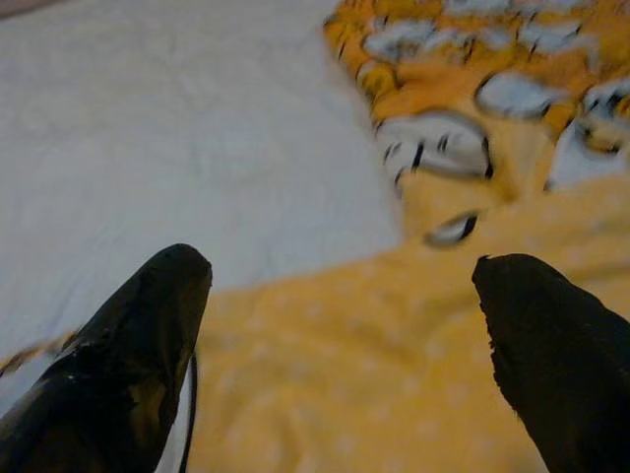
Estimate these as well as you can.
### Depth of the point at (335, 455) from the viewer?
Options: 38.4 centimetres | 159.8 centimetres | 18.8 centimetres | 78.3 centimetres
18.8 centimetres

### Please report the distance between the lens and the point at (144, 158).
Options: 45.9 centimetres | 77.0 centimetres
45.9 centimetres

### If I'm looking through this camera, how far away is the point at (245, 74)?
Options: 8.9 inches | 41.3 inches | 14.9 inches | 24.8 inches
24.8 inches

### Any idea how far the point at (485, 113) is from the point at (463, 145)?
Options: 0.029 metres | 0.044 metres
0.044 metres

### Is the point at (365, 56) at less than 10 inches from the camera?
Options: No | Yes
No

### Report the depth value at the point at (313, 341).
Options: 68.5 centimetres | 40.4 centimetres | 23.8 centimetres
23.8 centimetres

